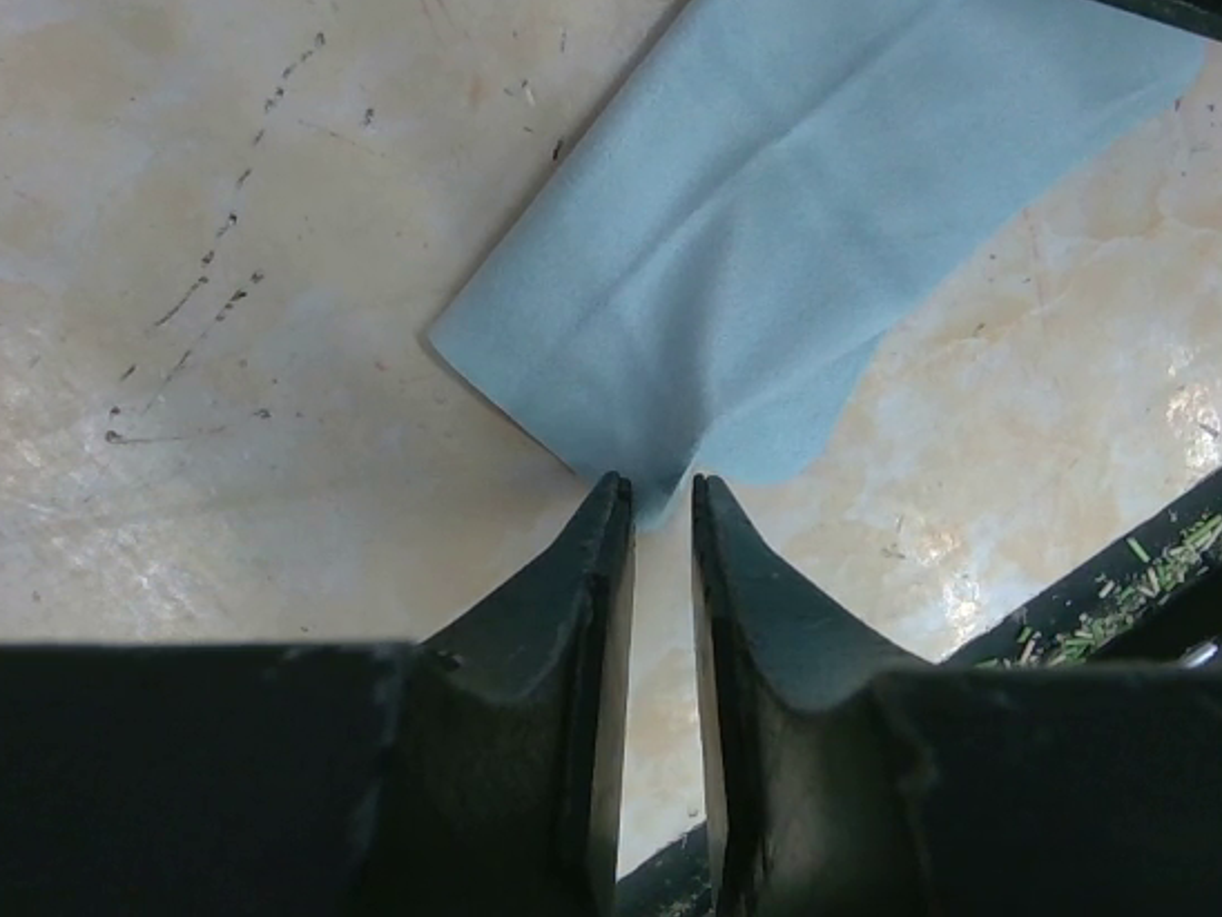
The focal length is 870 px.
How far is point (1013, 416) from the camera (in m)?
0.18
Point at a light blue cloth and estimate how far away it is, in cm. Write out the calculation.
Pixel: (881, 79)
Opposite edges: (691, 5), (954, 269)
Span in the image = sqrt((954 - 691)^2 + (269 - 5)^2) = 373 px
Actual span ≈ 6.7 cm
Depth = focal length * actual span / span in the image = 870 * 6.7 / 373 = 15.6 cm
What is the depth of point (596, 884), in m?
0.08
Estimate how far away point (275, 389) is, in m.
0.14
